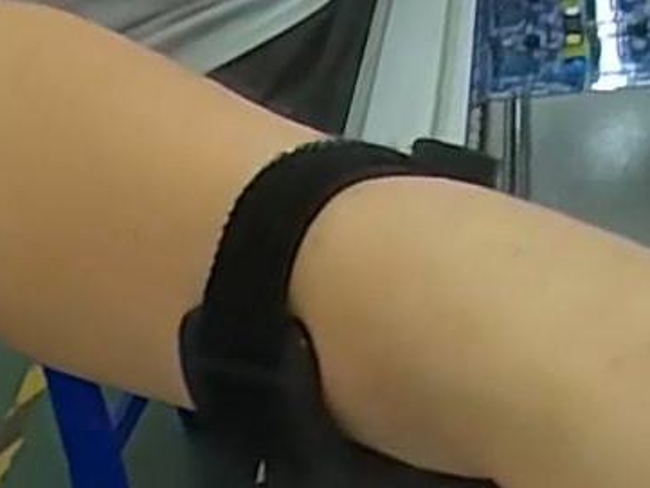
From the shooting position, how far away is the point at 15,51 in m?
0.27

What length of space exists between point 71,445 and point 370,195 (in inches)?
37.38

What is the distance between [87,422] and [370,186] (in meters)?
0.94

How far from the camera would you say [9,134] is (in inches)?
10.33

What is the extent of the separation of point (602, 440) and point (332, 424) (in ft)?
0.23

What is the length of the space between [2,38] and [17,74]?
0.054ft

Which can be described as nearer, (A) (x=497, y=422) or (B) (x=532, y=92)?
(A) (x=497, y=422)

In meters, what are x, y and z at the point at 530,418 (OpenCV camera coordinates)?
(0.026, 0.022, 0.142)

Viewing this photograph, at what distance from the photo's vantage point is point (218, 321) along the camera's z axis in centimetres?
19.9

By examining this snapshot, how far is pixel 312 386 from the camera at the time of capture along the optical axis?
0.619 feet

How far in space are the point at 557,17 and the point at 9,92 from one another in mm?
317

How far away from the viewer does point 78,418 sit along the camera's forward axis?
107.5 cm

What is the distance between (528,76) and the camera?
0.49 meters

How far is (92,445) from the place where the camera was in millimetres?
1078

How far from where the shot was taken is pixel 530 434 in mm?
142

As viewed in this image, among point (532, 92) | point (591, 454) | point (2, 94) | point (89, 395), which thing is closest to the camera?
point (591, 454)

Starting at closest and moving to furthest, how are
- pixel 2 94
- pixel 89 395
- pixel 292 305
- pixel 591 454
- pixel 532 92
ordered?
pixel 591 454
pixel 292 305
pixel 2 94
pixel 532 92
pixel 89 395

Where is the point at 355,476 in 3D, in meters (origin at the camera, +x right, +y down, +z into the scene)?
(0.006, 0.043, 0.209)

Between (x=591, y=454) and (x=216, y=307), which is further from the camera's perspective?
(x=216, y=307)

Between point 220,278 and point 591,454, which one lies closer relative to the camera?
point 591,454

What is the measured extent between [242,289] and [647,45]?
339 millimetres

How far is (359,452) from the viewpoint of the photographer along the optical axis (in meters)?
0.20

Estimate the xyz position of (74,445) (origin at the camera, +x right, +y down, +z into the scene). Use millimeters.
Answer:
(-236, 190, 1080)
